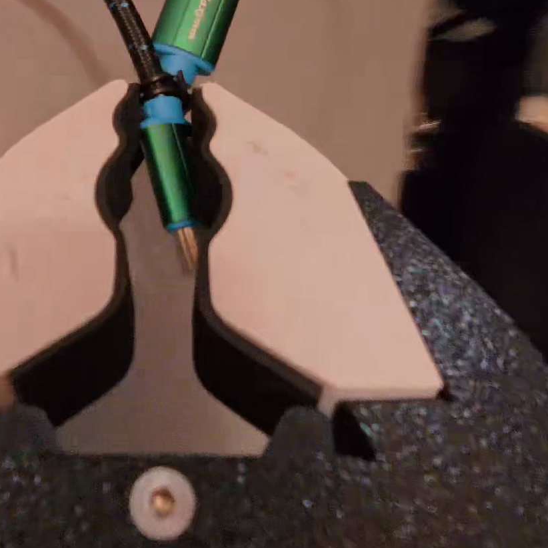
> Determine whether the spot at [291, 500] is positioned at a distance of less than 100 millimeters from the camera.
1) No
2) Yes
2) Yes
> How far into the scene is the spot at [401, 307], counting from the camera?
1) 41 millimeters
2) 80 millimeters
2) 80 millimeters
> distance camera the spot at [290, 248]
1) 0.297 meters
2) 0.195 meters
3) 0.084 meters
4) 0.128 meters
3) 0.084 meters
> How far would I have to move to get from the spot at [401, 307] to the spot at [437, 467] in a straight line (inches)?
0.8 inches.
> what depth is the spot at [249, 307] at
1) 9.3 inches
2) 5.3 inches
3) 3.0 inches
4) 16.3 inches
3) 3.0 inches
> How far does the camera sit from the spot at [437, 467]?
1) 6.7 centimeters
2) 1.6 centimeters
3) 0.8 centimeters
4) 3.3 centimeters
1) 6.7 centimeters
